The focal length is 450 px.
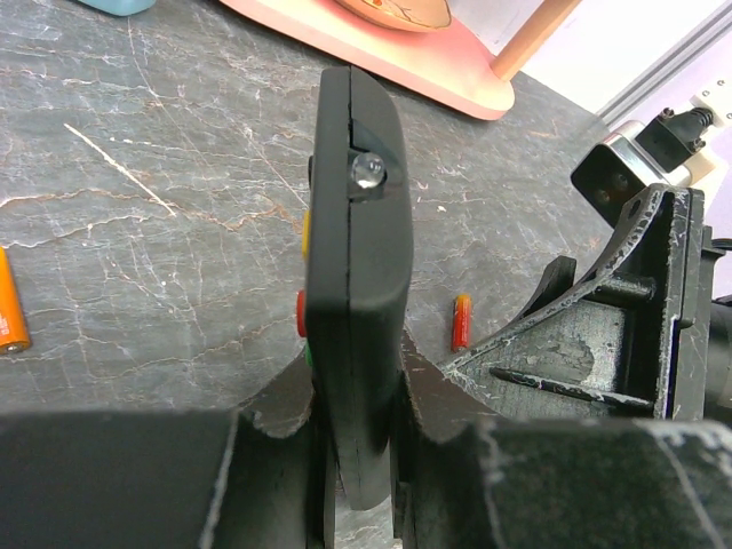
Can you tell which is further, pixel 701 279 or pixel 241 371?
pixel 241 371

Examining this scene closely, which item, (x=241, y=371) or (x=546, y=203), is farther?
(x=546, y=203)

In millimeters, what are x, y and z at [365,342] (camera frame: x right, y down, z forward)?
(-1, 10, 68)

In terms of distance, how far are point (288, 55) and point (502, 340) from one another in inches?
12.11

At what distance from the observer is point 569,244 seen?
0.463 meters

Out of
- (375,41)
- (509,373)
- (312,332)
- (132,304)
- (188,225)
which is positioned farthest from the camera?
(375,41)

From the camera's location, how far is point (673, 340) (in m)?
0.143

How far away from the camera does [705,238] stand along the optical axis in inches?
6.22

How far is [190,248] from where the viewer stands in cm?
22.4

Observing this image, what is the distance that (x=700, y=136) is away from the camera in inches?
7.85

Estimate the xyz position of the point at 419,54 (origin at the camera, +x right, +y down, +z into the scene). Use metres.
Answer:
(0.045, -0.214, 0.431)

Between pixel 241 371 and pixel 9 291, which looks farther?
pixel 241 371

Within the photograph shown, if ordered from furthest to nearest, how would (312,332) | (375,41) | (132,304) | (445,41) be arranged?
(445,41), (375,41), (132,304), (312,332)

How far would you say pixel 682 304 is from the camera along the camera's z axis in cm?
14.2

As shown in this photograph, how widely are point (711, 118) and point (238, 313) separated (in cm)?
23.5

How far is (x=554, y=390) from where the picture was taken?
0.484 ft

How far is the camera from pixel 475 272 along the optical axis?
13.61 inches

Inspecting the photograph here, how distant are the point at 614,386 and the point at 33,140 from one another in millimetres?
269

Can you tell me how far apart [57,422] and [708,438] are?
0.174ft

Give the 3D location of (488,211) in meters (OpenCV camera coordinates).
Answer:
(0.105, -0.058, 0.406)

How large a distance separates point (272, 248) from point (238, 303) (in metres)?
0.042

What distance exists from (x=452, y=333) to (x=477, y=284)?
0.196ft

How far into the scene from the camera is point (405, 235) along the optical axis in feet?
0.226
